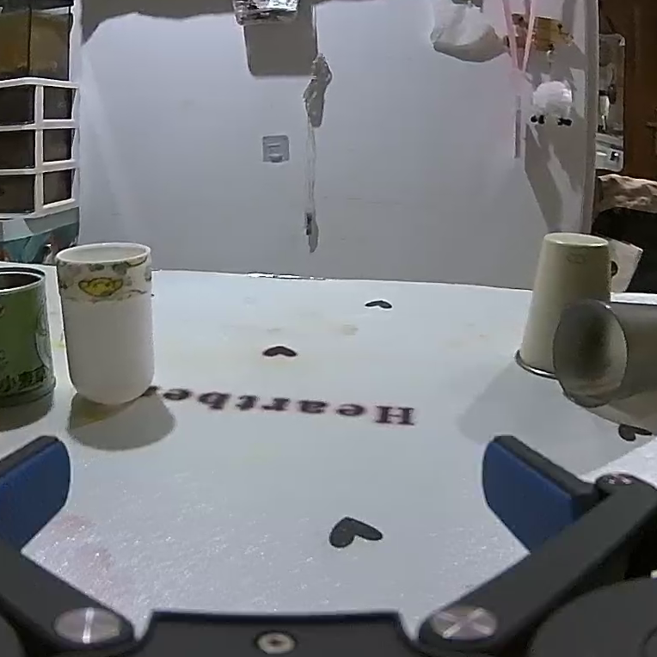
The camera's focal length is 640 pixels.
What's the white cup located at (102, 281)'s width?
0.057 meters
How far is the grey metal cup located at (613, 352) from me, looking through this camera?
0.396 meters
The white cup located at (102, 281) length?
0.105 meters
